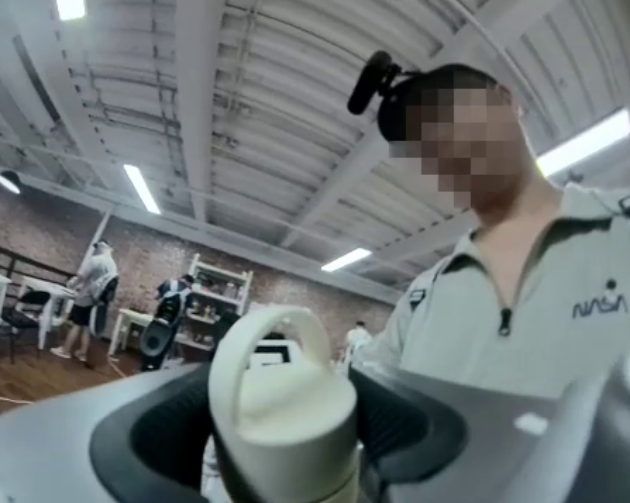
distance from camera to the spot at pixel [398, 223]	3.1 metres
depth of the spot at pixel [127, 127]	1.8 metres
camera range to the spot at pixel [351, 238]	3.8 metres
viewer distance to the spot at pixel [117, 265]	2.8 metres
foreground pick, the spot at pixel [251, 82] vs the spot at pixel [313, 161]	the spot at pixel [251, 82]
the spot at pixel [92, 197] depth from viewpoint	2.7 metres
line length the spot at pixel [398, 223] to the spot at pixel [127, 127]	3.9 metres
